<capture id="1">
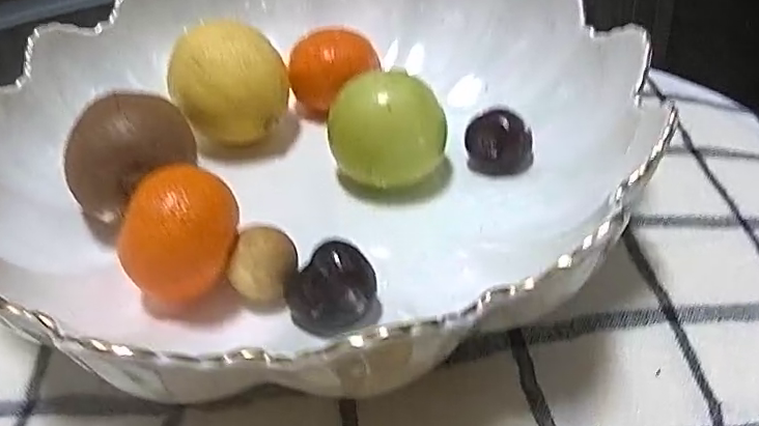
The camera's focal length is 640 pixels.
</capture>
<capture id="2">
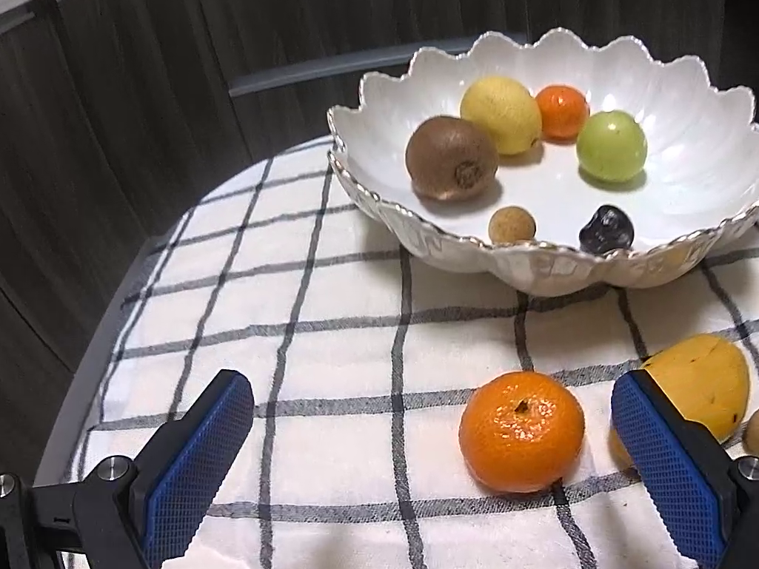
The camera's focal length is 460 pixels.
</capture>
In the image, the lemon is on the right.
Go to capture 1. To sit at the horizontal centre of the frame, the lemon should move right.
